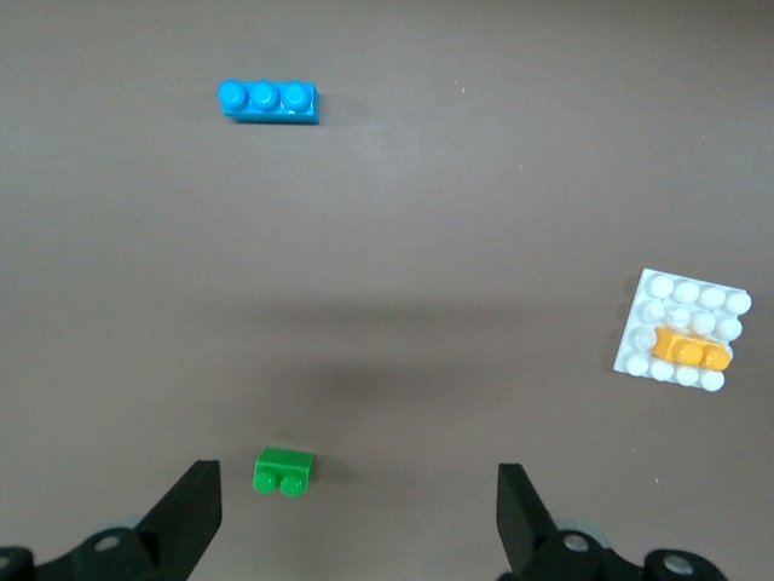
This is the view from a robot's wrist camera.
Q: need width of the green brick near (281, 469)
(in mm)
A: Around 61 millimeters
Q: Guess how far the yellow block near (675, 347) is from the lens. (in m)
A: Around 0.520 meters
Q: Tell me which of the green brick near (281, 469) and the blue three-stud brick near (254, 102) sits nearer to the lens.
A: The blue three-stud brick
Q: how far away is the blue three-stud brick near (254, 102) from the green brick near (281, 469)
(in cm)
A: Around 40.1 centimeters
